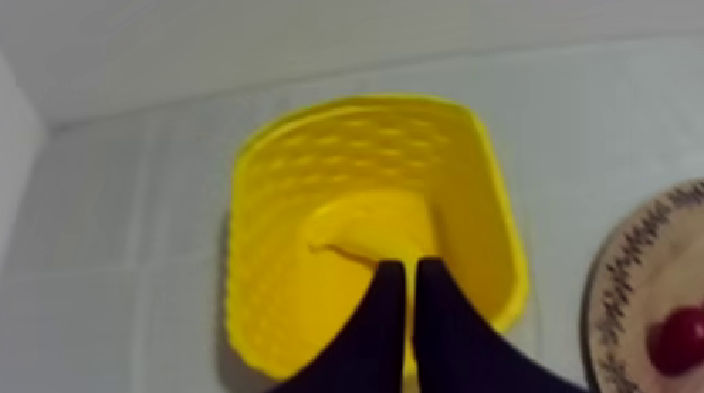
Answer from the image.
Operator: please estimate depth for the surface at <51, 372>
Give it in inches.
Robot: roughly 17.9 in
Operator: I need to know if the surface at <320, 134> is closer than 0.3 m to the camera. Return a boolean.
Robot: false
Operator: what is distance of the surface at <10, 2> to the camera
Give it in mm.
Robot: roughly 519 mm
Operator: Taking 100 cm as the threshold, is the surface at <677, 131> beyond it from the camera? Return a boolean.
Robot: false
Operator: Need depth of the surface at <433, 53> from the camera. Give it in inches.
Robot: roughly 24.6 in
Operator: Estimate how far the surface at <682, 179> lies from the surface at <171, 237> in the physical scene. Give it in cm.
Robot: roughly 51.6 cm
